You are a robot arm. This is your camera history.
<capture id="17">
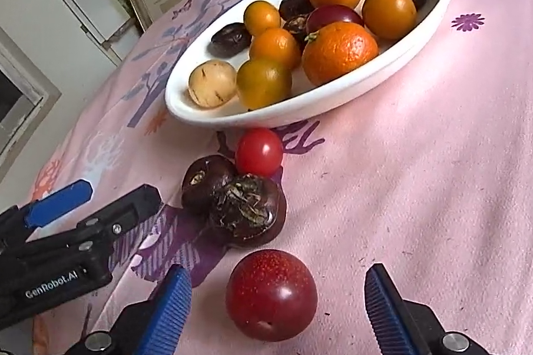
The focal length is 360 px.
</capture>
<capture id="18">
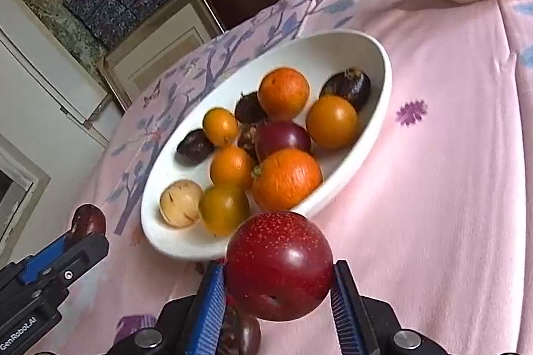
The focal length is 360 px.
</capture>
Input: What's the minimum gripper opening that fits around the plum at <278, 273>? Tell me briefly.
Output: Close to 0.035 m.
